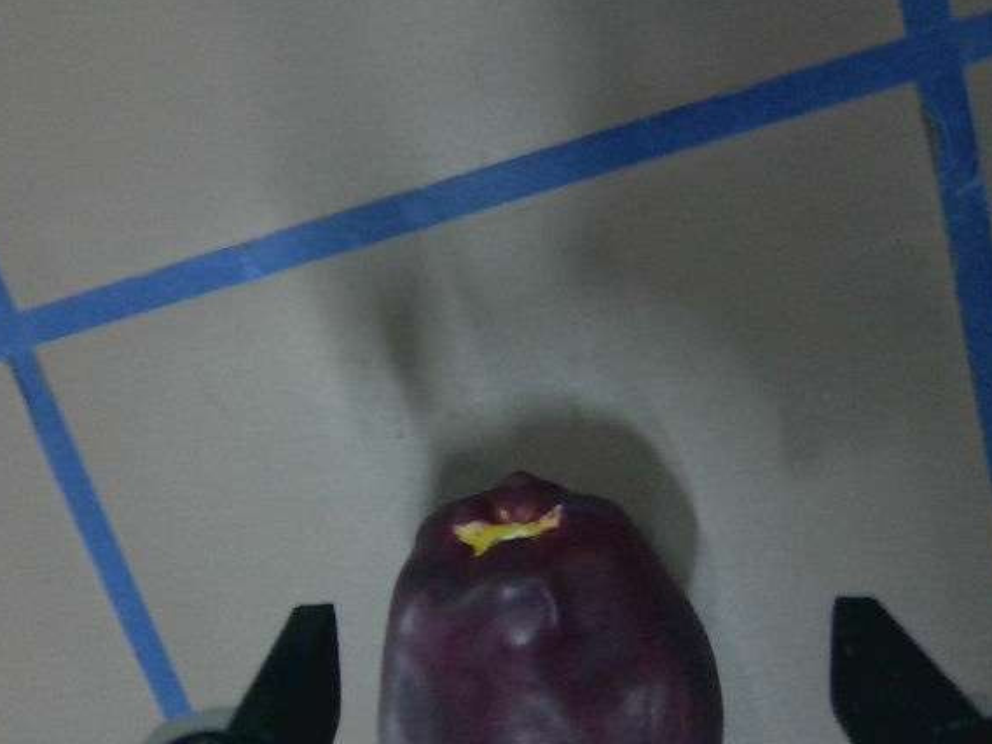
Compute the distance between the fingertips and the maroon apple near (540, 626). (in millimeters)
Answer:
It's 9 millimetres.
